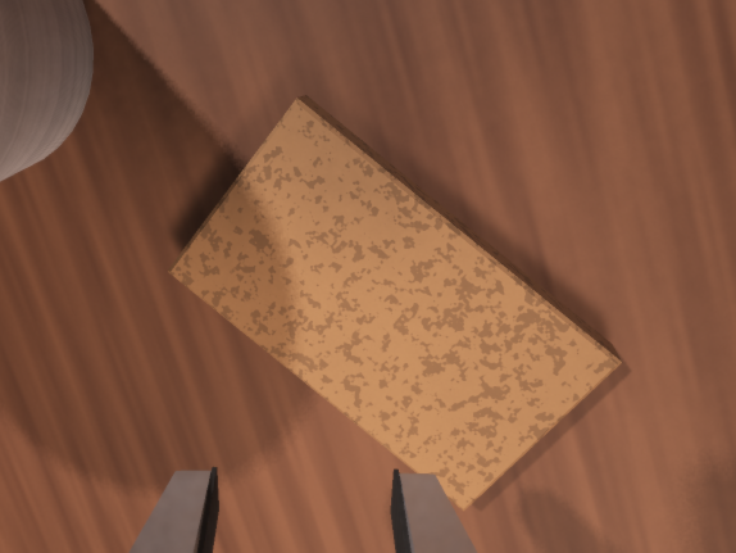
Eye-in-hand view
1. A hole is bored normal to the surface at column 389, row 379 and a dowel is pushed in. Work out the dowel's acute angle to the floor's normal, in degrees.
0
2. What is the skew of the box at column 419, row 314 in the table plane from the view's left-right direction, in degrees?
39
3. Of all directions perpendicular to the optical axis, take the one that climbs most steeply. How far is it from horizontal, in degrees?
18
